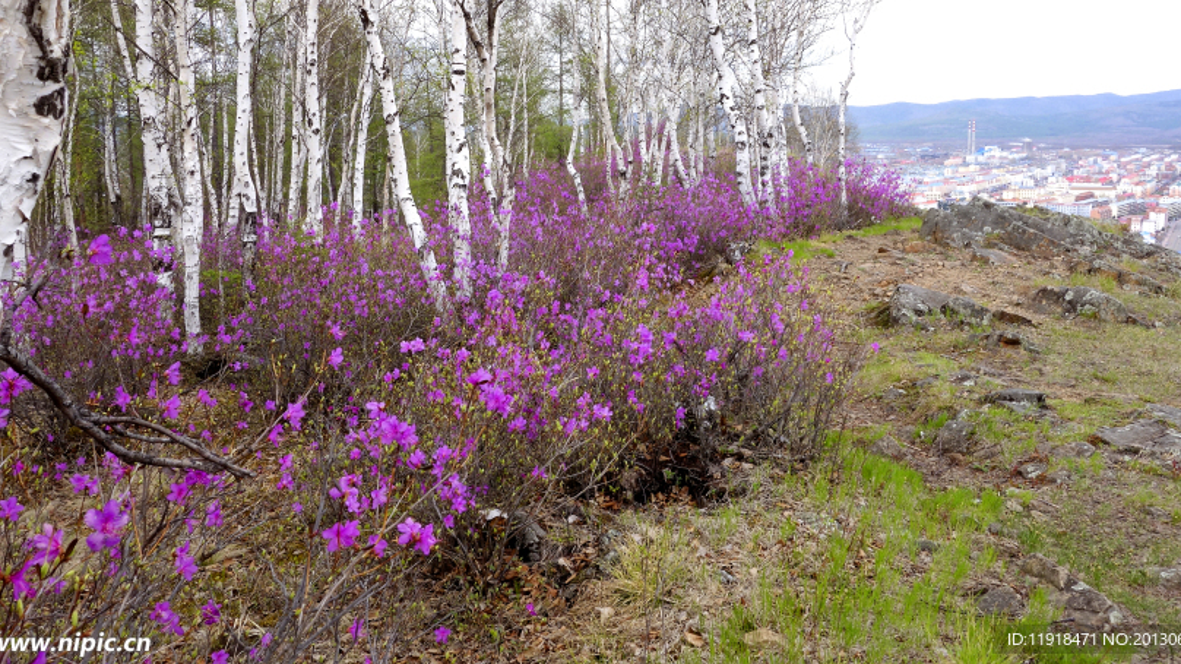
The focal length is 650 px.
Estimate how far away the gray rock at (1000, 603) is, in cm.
253.9
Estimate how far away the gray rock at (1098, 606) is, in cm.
247.5
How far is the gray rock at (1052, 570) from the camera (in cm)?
273.2
